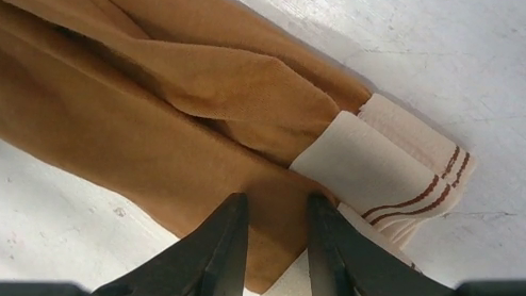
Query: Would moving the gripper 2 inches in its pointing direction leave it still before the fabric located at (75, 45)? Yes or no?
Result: No.
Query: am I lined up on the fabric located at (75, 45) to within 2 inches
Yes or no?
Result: No.
